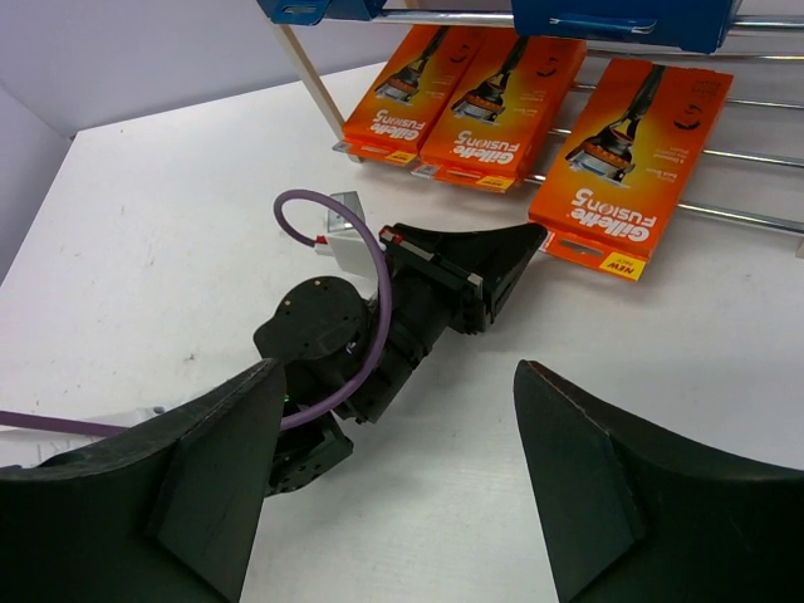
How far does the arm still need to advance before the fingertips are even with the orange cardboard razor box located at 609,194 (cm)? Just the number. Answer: 22.7
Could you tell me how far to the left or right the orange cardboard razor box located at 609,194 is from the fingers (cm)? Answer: 16.6 right
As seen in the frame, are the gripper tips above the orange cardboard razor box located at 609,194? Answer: no
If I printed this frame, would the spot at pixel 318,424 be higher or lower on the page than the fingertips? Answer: lower
